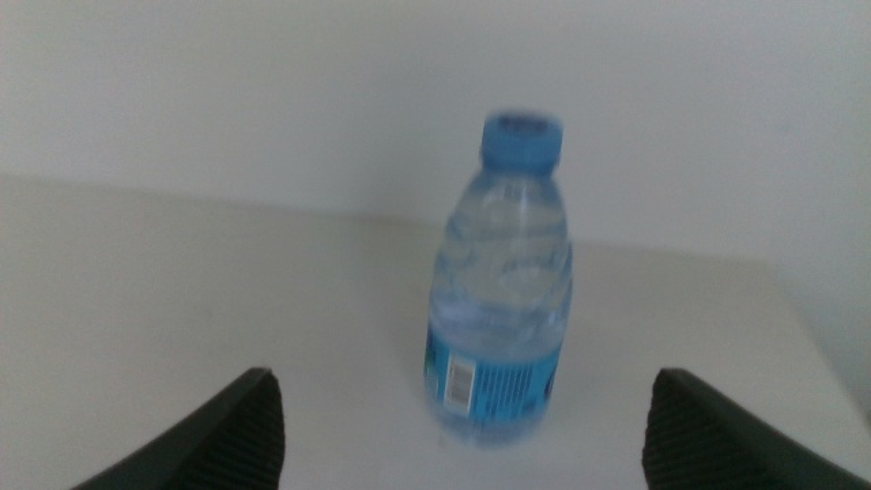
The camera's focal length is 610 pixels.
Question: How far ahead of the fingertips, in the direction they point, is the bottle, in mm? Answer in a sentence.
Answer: In the pointing direction, the distance still to close between the jaws and the bottle is 132 mm.

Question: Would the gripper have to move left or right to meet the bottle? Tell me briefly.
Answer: The bottle lies to the gripper's right.

